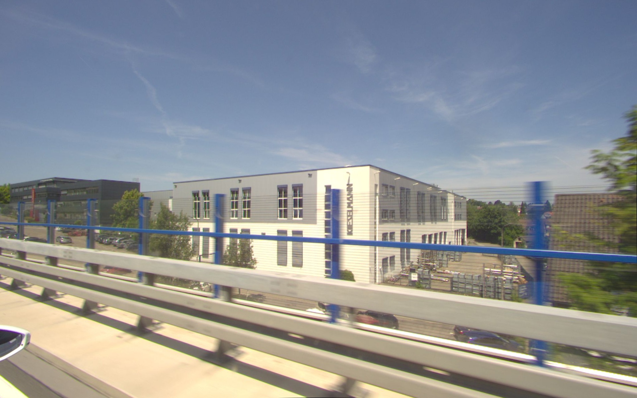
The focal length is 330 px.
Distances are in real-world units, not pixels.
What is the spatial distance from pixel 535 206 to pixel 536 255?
0.39 meters

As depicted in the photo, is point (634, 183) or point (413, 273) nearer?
point (634, 183)

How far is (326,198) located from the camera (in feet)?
166

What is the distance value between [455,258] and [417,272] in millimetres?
31610

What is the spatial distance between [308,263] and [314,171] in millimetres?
13532

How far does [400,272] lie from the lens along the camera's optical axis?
54.2 m

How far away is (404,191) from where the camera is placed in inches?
2218

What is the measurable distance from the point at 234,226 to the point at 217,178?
981cm

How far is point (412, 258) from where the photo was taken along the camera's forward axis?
60232mm

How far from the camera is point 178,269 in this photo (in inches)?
1026

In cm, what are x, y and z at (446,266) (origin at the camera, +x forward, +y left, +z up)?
(6310, -2470, -1147)

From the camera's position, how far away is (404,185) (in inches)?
2231

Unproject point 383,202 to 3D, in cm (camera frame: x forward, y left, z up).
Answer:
(4843, -960, 36)

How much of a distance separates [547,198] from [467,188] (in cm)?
62

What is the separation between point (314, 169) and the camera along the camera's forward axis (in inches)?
1945

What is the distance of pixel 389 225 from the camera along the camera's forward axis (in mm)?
50444

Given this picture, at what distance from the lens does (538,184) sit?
2792 millimetres

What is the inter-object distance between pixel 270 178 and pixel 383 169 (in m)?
18.6

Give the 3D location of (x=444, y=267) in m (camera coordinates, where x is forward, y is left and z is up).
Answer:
(62.86, -24.20, -11.58)

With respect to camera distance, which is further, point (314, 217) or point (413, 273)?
point (314, 217)

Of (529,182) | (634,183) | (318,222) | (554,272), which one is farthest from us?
(318,222)

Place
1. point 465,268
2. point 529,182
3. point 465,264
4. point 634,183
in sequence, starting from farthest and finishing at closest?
point 465,264
point 465,268
point 634,183
point 529,182
